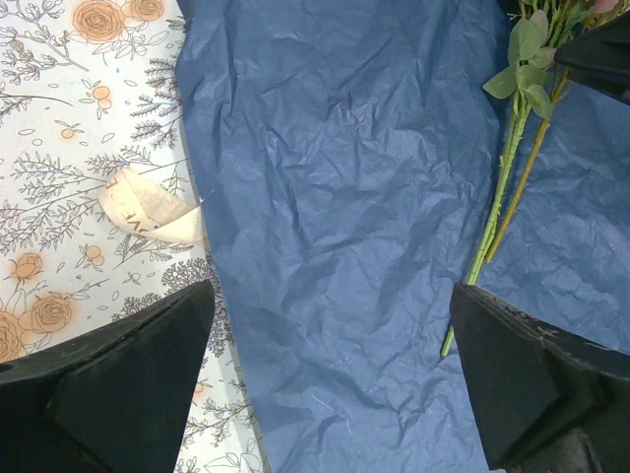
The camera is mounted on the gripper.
How far does the camera sit from the spot at (262, 276) (cm)? Answer in JSON. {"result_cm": 32.8}
Is it the case that the spot at (158, 98) lies farther from the camera than the spot at (593, 116)? Answer in JSON. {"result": false}
How far is the spot at (444, 199) from the spot at (34, 164) (cm)? Answer in JSON. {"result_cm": 33.3}
Tell me the distance from the viewpoint to the spot at (444, 199). [cm] Answer in JSON. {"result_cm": 37.3}
Please tell me the depth of the spot at (383, 216) as seen from the camera. [cm] Answer in JSON. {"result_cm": 36.2}
